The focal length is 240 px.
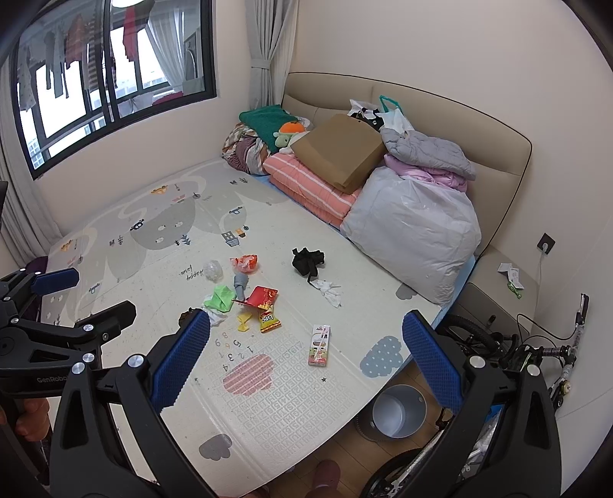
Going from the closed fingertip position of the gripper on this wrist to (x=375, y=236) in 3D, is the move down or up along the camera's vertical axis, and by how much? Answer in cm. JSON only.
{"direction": "up", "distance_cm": 7.2}

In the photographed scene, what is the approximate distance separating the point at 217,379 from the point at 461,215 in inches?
36.32

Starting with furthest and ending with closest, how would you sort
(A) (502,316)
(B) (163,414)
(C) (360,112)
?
(C) (360,112)
(A) (502,316)
(B) (163,414)

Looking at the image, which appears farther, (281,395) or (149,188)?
(149,188)

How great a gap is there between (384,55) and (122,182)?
1.86m

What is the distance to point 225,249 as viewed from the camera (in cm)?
93.4

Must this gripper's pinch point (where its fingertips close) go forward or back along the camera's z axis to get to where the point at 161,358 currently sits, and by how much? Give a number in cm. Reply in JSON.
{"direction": "back", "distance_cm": 5.5}

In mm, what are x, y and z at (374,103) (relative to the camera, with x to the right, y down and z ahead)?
(374, -779, 1080)

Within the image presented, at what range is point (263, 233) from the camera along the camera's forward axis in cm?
101.4

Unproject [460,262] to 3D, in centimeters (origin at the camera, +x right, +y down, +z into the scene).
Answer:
(53.3, 5.8, 68.9)

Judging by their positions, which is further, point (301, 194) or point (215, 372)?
point (301, 194)

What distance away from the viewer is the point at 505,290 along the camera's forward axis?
806 mm

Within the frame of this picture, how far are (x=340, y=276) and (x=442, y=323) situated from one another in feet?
2.05

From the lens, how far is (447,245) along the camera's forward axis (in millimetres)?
675

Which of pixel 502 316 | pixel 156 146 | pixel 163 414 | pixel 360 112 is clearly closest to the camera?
pixel 163 414

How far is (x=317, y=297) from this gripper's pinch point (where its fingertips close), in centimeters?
67.8

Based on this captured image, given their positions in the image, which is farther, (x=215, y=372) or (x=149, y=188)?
(x=149, y=188)

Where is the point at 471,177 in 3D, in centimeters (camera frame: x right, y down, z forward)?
(67.1, -27.8, 75.8)

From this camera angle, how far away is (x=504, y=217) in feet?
2.65

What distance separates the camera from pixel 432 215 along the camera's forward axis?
699 millimetres

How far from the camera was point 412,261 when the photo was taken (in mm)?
749

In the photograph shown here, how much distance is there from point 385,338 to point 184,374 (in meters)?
0.71

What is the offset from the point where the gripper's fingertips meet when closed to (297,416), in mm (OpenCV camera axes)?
(-24, 414, 376)

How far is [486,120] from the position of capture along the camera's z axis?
0.69 meters

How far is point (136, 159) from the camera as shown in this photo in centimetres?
124.5

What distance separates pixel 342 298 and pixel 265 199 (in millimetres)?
694

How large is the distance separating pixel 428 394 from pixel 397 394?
0.771 feet
